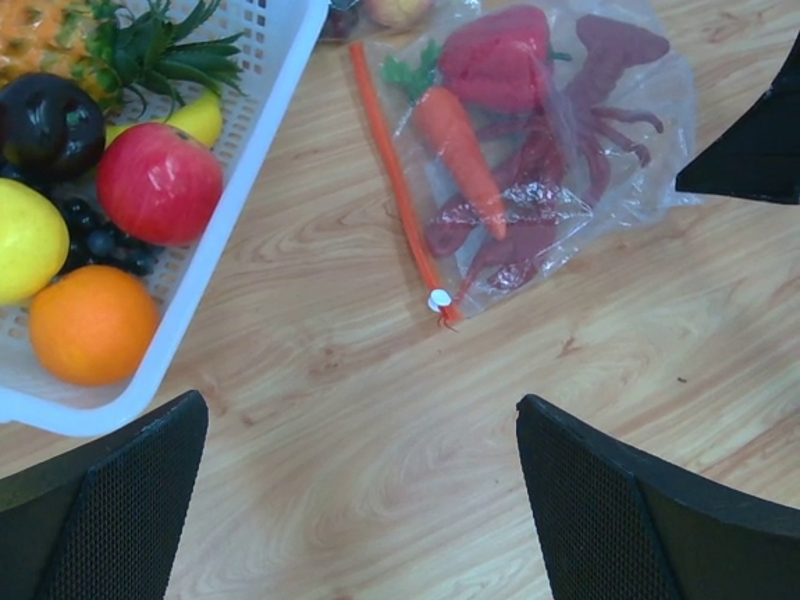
Q: Which side border of the image, left or right, has more space between it and the dark-red lobster near column 529, row 177?
A: Left
Q: With x set to the dark-red lobster near column 529, row 177's center column, would img[:, x:] contain the orange zip strip near column 356, row 49's center?
A: No
